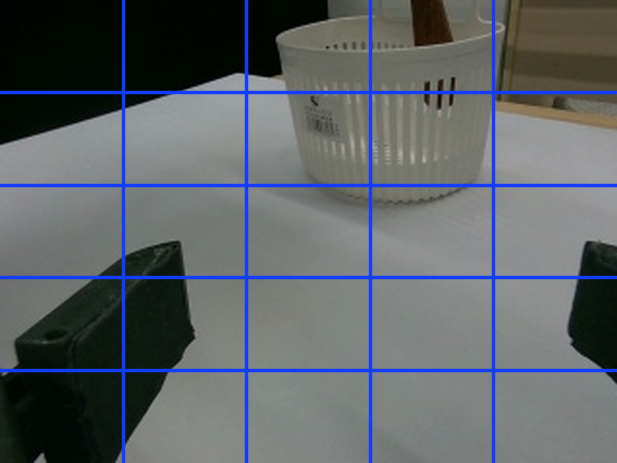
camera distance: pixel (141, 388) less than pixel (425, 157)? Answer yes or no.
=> Yes
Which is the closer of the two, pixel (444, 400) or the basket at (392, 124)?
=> Pixel (444, 400) and the basket at (392, 124) differ in depth, and the closer of them is pixel (444, 400).
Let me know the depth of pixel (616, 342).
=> From the viewpoint of this photo, pixel (616, 342) is 7.4 cm away.
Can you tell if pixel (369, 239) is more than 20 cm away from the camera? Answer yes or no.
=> Yes
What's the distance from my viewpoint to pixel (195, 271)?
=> The range from the camera to pixel (195, 271) is 25.2 cm.
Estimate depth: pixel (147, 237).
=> Pixel (147, 237) has a depth from the camera of 29.2 cm.
